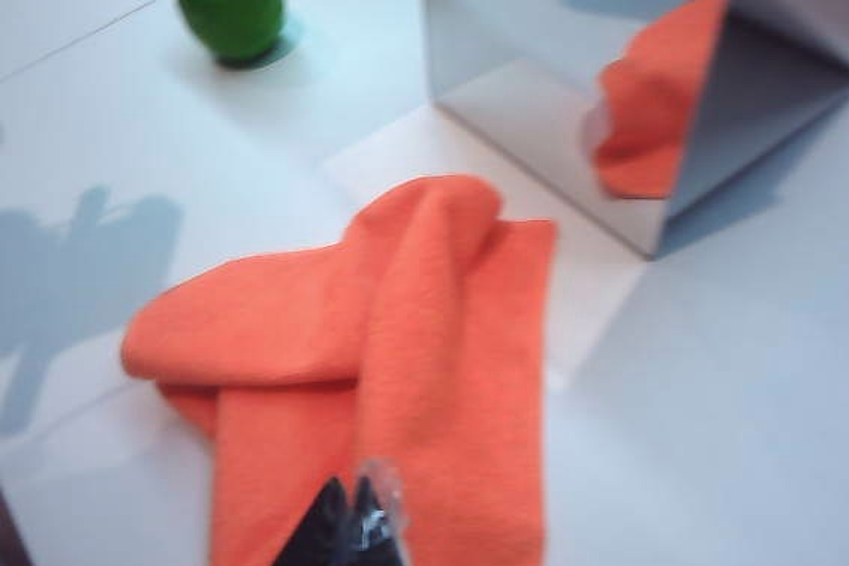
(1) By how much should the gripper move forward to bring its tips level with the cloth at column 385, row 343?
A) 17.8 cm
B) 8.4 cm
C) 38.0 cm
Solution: A)
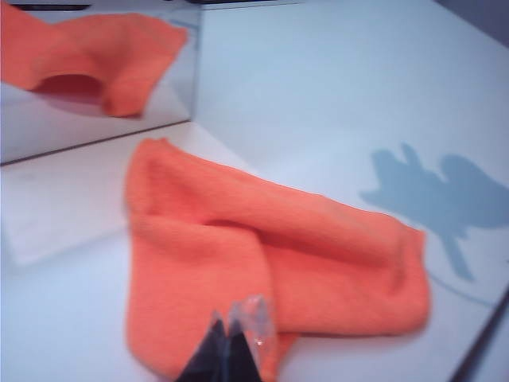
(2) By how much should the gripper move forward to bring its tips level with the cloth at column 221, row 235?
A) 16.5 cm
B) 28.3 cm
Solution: A)
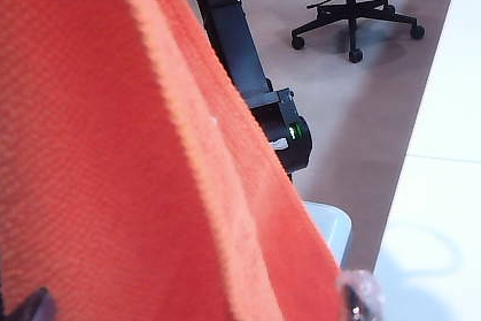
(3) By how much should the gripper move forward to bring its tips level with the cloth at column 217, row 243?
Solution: 0.7 cm.
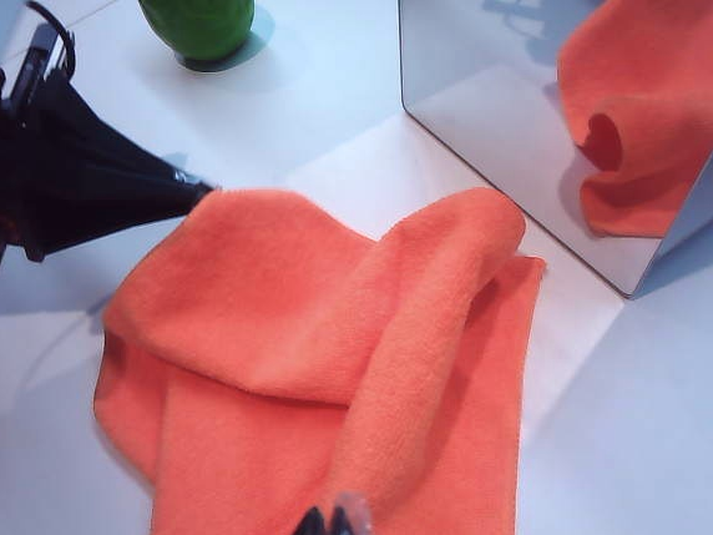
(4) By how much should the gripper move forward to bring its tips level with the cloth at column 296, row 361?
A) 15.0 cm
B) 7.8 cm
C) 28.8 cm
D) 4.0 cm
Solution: A)
